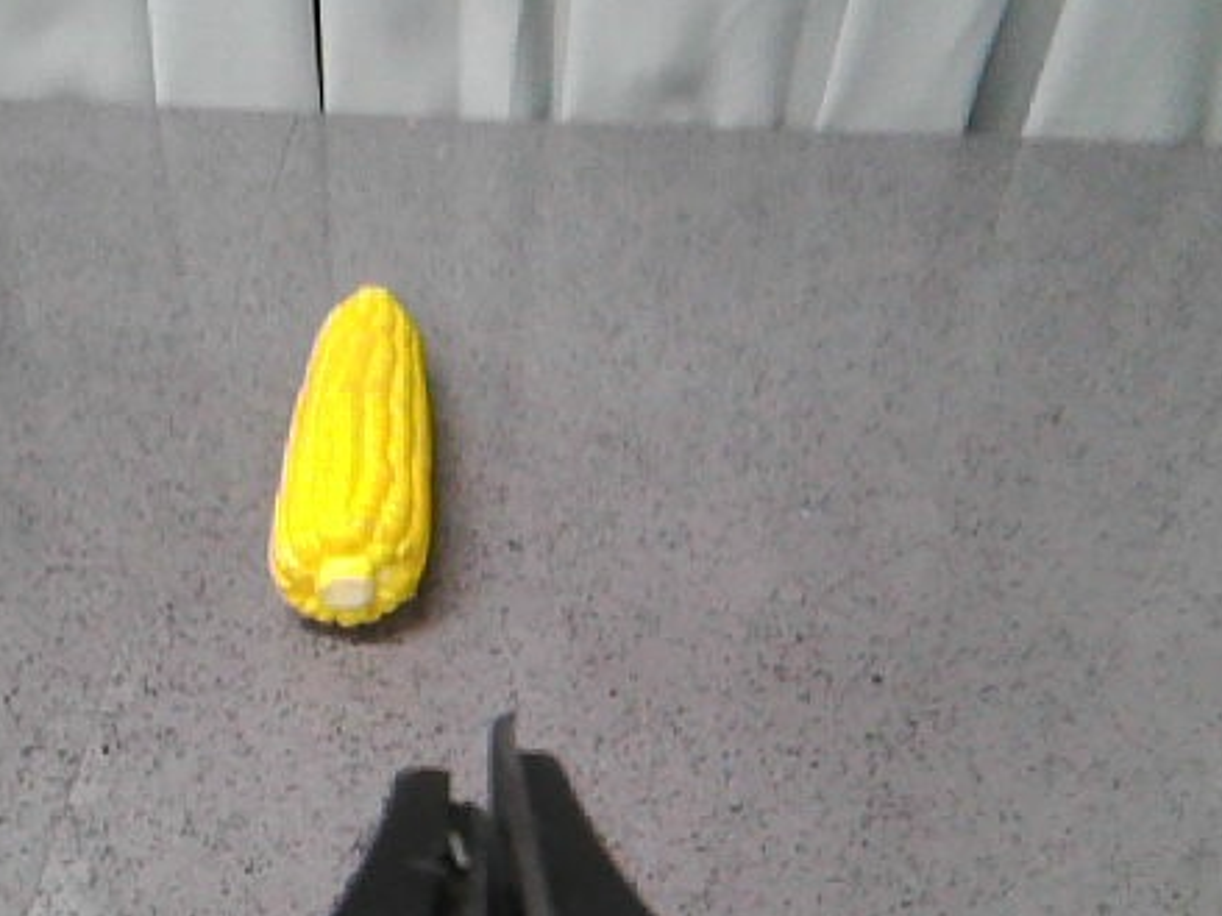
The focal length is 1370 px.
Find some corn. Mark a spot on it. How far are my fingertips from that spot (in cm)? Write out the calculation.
Where the fingertips would meet: pixel (491, 870), depth ≈ 11.7 cm
Corn: pixel (349, 513), depth ≈ 41.5 cm
Ahead = object depth − fingertip depth = 41.5 − 11.7 = 29.8 cm
Right of the fingertips ≈ -3.5 cm
Down from the fingertips ≈ -2.6 cm
Distance = √(ahead² + right² + down²) = √(29.8² + (-3.5)² + (-2.6)²) = 30.1 cm
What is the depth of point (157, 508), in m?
0.485
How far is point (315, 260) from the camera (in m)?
0.626
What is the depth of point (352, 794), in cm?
38.7
